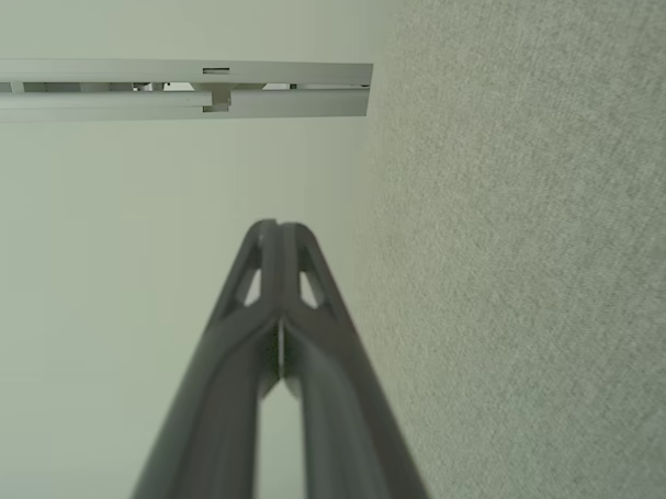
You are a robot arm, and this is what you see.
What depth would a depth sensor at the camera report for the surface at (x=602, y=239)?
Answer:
17.9 cm
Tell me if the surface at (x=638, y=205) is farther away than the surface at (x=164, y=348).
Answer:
no
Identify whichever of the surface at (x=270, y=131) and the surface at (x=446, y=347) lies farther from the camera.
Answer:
the surface at (x=270, y=131)
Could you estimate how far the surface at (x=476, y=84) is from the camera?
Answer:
24.4 cm
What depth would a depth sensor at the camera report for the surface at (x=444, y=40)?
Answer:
27.4 cm
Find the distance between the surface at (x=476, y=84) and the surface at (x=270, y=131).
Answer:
47.6 cm
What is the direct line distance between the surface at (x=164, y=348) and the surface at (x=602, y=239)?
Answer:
77.4 cm
